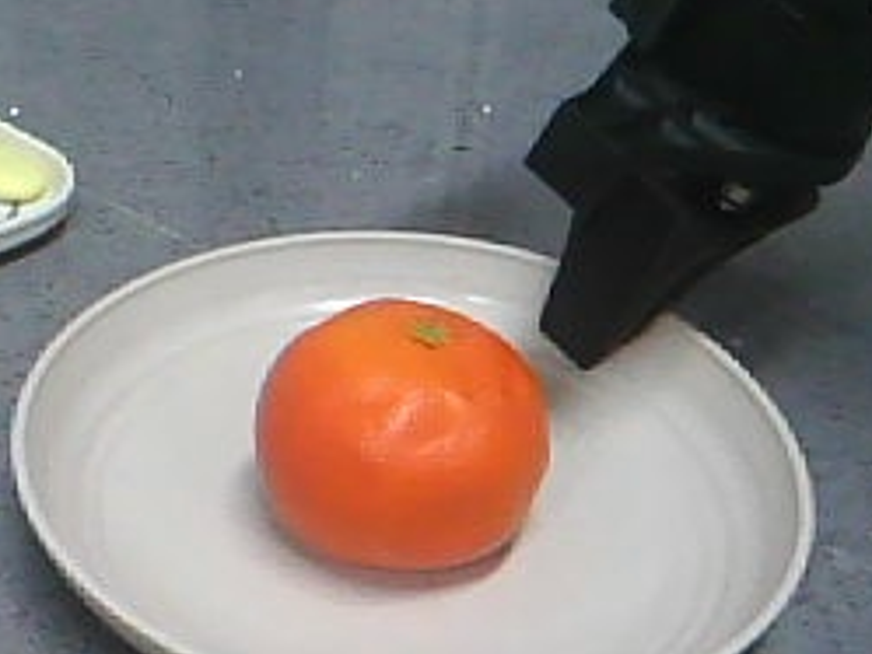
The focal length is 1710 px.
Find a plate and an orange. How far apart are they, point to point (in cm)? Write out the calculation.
Plate: pixel (660, 554), depth ≈ 44.3 cm
Orange: pixel (400, 414), depth ≈ 40.9 cm
Offset across the image ≈ 7.7 cm
Depth offset = 44.3 - 40.9 = 3.4 cm
Straight-line distance = sqrt(offset across the image^2 + depth offset^2) = sqrt(7.7^2 + 3.4^2) = 8.4 cm
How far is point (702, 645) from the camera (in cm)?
40.3
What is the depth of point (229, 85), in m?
0.656
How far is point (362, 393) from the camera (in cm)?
41.2
